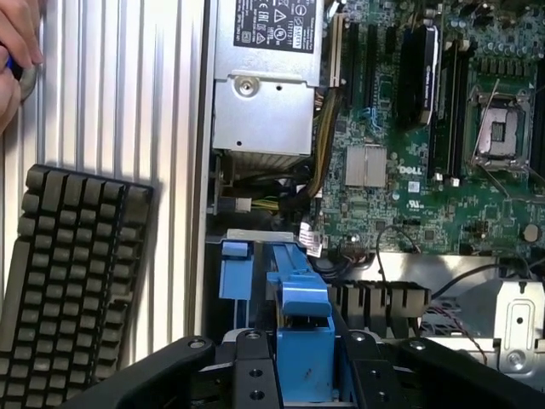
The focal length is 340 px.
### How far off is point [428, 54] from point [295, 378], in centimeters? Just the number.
30.3

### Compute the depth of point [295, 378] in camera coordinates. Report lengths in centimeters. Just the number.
11.2

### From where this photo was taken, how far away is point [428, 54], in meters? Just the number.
0.300

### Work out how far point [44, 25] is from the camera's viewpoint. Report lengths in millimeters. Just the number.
359

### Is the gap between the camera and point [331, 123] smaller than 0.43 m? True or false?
true

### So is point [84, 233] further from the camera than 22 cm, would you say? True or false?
true

